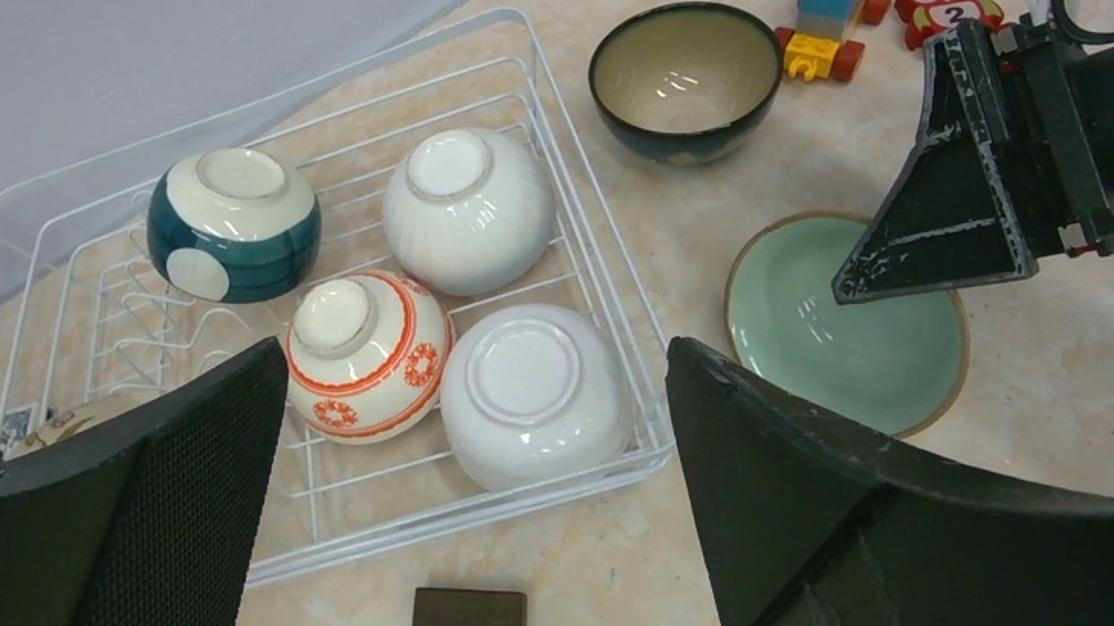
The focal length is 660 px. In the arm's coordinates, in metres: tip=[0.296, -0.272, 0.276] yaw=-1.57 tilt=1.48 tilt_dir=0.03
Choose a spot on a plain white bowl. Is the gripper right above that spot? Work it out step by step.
Plain white bowl: at (468, 219)
Going straight down, the gripper lands at: (594, 567)
Error right in the picture ≈ -0.050 m
Error up in the picture ≈ 0.180 m
Picture right, in the arm's axes = (cos(yaw), sin(yaw)) = (cos(-1.57), sin(-1.57)) = (0.001, -1.000)
Picture up, in the arm's axes = (-sin(yaw), cos(yaw)) = (1.000, 0.001)
Move = error right · picture right + error up · picture up = -0.050 · (0.001, -1.000) + 0.180 · (1.000, 0.001) = (0.180, 0.050) m
New position = tip + move = (0.296, -0.272) + (0.180, 0.050) = (0.476, -0.222) m
Length of the move = √(0.180² + 0.050²) = 0.187 m
Lined up (within 0.02 m)? 0.187 ≥ 0.02, so no
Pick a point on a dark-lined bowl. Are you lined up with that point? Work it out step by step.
Dark-lined bowl: at (683, 69)
Going straight down, the gripper lands at: (594, 567)
Error right in the picture ≈ 0.099 m
Error up in the picture ≈ 0.319 m
Picture right, in the arm's axes = (cos(yaw), sin(yaw)) = (cos(-1.57), sin(-1.57)) = (0.001, -1.000)
Picture up, in the arm's axes = (-sin(yaw), cos(yaw)) = (1.000, 0.001)
Move = error right · picture right + error up · picture up = 0.099 · (0.001, -1.000) + 0.319 · (1.000, 0.001) = (0.319, -0.099) m
New position = tip + move = (0.296, -0.272) + (0.319, -0.099) = (0.615, -0.371) m
Length of the move = √(0.319² + (-0.099)²) = 0.334 m
Lined up (within 0.02 m)? 0.334 ≥ 0.02, so no
